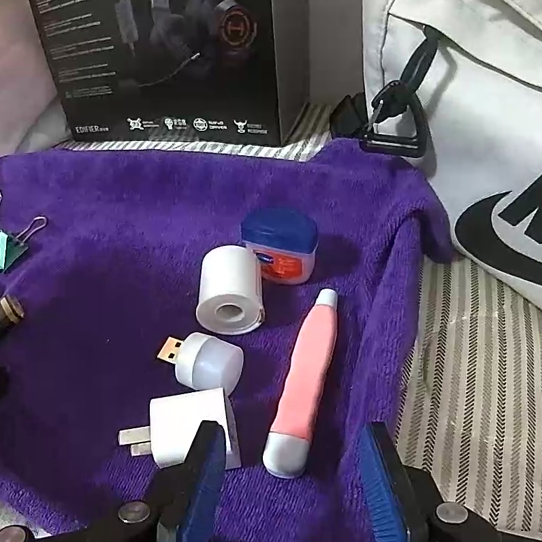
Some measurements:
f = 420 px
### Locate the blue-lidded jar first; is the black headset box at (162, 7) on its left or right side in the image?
left

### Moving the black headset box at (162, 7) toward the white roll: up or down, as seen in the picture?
down

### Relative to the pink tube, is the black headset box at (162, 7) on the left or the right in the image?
left

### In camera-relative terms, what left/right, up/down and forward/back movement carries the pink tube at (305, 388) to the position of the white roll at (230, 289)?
left 31 millimeters; up 40 millimeters; forward 12 millimeters

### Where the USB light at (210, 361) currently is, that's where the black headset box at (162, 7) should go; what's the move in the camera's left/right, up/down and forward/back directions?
right 58 millimeters; down 235 millimeters; back 57 millimeters

